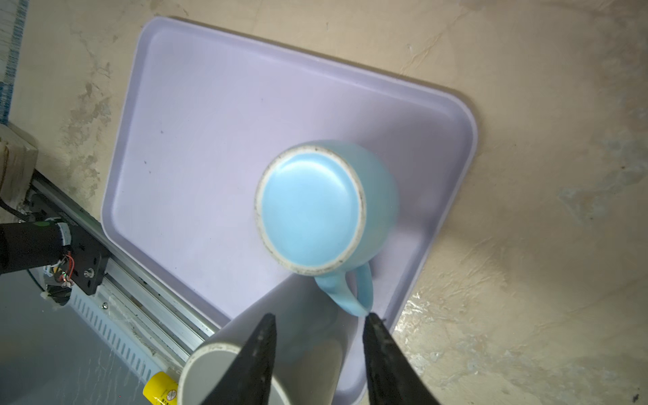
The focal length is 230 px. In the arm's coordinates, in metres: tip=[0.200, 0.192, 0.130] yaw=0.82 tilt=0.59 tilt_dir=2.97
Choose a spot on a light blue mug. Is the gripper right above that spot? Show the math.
Light blue mug: pixel (327, 191)
Going straight down, the gripper lands at: (338, 298)
Offset right in the image ≈ 0.002 m
Offset up in the image ≈ 0.054 m
Image right, in the arm's axes = (cos(yaw), sin(yaw)) = (cos(0.82), sin(0.82)) = (0.682, 0.731)
Image up, in the arm's axes = (-sin(yaw), cos(yaw)) = (-0.731, 0.682)
Move = offset right × image right + offset up × image up = 0.002 × (0.682, 0.731) + 0.054 × (-0.731, 0.682) = (-0.038, 0.038) m
New position = tip + move = (0.200, 0.192) + (-0.038, 0.038) = (0.162, 0.230) m
Distance to move = √((-0.038)² + 0.038²) = 0.054 m
Lined up (within 0.02 m)? 0.054 ≥ 0.02, so no
